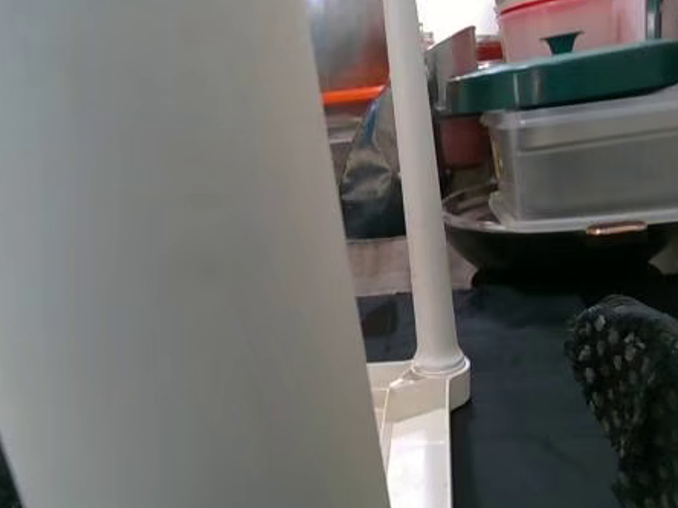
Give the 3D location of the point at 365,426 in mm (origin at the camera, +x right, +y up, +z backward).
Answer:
(4, -22, -79)

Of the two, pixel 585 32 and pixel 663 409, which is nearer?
pixel 663 409

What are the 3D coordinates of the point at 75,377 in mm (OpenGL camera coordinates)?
(-28, -13, -66)

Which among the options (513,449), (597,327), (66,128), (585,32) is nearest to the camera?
(66,128)

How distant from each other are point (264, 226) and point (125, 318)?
0.018 meters

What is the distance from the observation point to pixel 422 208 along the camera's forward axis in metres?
0.503

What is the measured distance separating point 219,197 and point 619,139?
2.326 feet

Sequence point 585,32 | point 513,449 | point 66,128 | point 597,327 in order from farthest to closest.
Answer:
1. point 585,32
2. point 513,449
3. point 597,327
4. point 66,128

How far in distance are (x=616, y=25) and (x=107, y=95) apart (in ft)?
3.350

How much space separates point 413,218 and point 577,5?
1.914 feet

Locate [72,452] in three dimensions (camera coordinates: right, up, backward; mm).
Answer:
(-28, -21, -63)

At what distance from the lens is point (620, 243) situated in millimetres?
716

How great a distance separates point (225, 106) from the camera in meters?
0.067

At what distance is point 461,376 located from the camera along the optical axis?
0.539m

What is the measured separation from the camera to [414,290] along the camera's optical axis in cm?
52.8

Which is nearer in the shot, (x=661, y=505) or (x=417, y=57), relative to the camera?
(x=661, y=505)

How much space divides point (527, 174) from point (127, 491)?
2.332 feet

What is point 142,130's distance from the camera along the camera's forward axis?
2.45 inches

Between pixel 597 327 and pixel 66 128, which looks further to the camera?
pixel 597 327

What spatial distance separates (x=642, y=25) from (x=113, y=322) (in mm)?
970

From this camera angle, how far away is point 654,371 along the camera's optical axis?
77 millimetres

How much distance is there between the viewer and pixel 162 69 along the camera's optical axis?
63mm

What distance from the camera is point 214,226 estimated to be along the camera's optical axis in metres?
0.067
